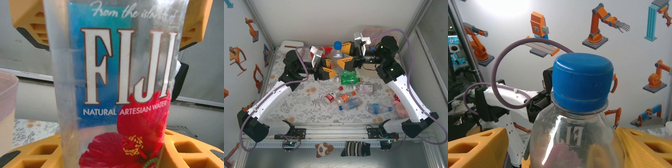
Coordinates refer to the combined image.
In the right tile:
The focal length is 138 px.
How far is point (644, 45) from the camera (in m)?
0.666
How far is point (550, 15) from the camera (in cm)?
62.2
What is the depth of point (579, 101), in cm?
7.8
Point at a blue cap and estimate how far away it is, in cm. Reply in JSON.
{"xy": [582, 82], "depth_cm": 7.4}
